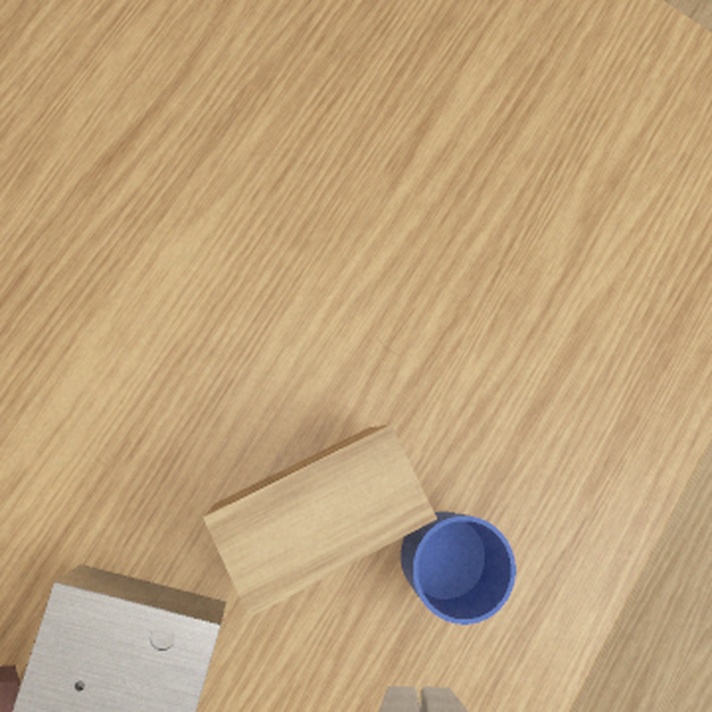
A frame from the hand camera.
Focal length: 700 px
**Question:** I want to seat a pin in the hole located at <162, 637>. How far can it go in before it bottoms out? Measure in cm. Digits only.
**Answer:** 0.4

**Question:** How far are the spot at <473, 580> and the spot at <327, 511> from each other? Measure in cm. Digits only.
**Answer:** 13.9

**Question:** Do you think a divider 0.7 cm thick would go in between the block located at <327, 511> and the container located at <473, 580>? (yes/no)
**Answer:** yes

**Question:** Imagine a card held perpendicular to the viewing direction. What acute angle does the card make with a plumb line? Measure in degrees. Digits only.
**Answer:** 80

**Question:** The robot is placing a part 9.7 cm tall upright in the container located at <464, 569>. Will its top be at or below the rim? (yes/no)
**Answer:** no

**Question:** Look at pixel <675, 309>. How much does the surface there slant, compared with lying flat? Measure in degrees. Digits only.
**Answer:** 0

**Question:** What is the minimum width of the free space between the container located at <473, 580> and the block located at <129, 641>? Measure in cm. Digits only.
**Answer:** 11.2

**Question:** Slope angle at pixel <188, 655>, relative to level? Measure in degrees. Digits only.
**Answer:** 0

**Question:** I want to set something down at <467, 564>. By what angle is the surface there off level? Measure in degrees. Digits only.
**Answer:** 0

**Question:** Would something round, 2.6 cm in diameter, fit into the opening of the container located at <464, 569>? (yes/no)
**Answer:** yes

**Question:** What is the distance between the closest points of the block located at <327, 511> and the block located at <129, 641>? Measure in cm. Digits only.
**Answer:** 1.9

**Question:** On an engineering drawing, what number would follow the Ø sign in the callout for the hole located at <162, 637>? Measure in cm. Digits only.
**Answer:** 1.4

